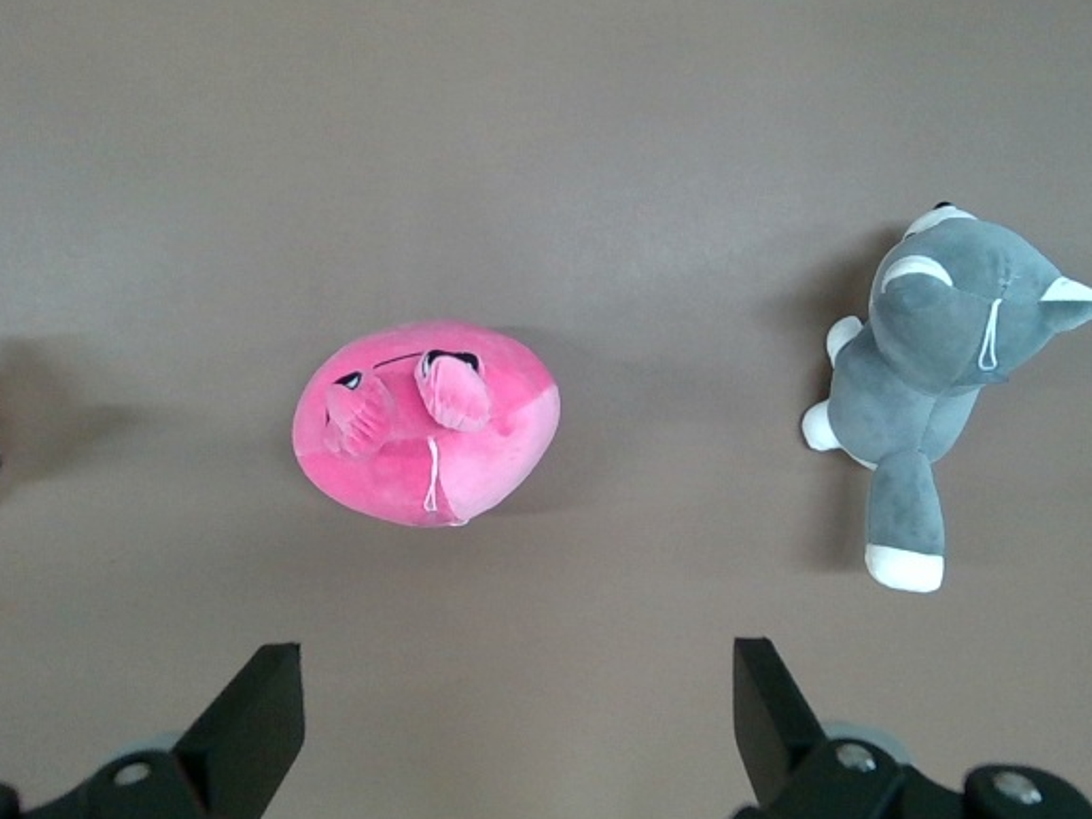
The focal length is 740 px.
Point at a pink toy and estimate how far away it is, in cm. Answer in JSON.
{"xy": [424, 420], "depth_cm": 45.0}
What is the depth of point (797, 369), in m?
0.609
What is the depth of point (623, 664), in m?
0.631
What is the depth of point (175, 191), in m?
0.586
